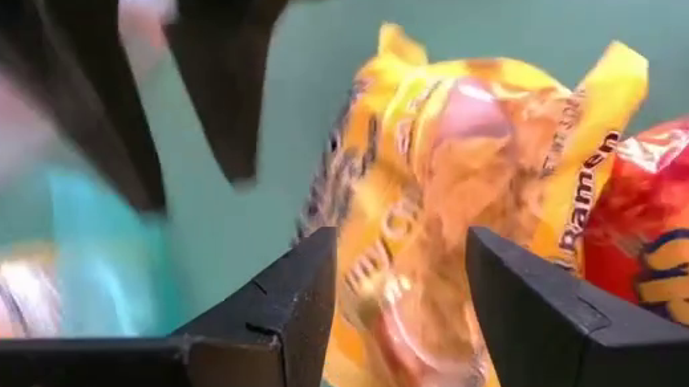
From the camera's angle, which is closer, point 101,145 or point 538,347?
point 538,347

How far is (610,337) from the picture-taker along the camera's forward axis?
0.181 feet

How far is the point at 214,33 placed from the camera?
0.493ft

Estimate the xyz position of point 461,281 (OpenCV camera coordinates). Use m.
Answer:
(0.037, 0.027, 0.132)

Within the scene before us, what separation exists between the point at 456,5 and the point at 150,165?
163 millimetres

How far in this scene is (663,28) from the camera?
16.0cm

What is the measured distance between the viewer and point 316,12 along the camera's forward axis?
0.252 metres

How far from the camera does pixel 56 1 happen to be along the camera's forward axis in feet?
0.316

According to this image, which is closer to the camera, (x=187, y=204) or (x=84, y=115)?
(x=84, y=115)

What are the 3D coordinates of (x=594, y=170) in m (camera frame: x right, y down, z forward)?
(0.068, -0.006, 0.112)

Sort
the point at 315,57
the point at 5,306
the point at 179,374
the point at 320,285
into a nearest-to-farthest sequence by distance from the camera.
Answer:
the point at 179,374, the point at 320,285, the point at 5,306, the point at 315,57

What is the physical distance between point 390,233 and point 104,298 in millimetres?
152

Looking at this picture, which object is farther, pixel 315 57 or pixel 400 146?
pixel 315 57

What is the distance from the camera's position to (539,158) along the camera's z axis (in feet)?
0.394

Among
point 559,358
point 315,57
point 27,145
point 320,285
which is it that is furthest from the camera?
point 27,145

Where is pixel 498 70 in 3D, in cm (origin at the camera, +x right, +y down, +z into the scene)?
(5.1, -4.0, 13.7)

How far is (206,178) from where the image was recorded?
0.270m

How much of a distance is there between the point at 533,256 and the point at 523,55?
13.4 centimetres

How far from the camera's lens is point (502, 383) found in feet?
0.279

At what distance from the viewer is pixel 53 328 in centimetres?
19.1

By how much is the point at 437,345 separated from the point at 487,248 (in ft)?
0.178

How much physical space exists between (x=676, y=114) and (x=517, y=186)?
0.276ft

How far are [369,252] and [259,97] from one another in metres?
0.068
